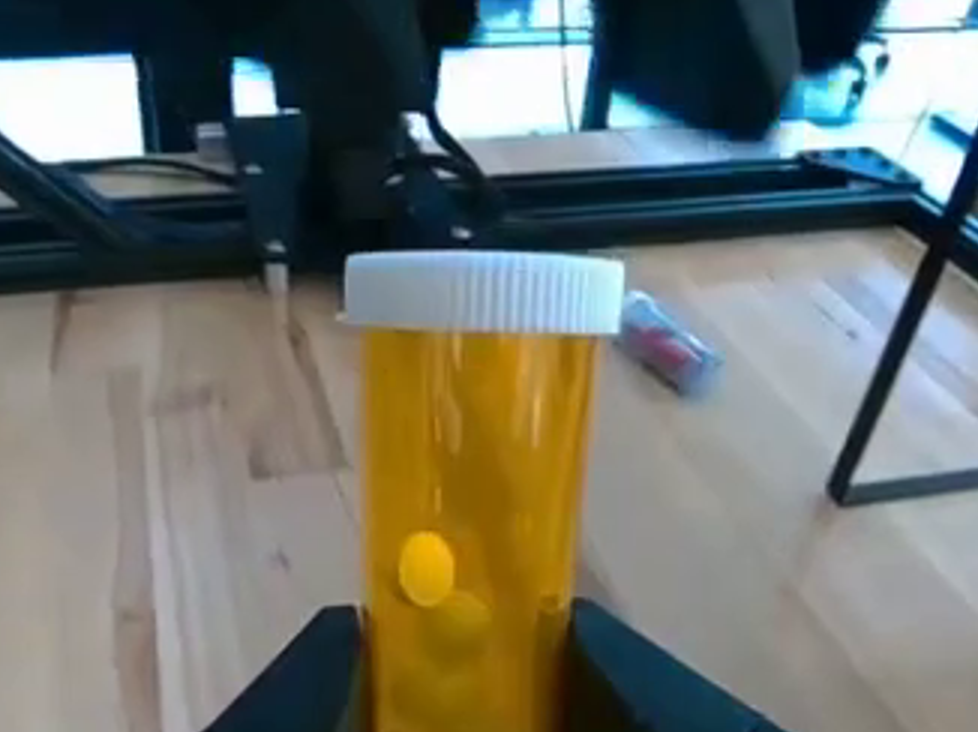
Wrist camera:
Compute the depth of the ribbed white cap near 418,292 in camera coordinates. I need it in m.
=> 0.089 m
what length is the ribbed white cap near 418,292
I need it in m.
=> 0.026 m
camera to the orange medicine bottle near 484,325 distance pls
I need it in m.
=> 0.088 m
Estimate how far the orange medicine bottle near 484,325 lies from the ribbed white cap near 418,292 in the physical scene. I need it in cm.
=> 0.7 cm
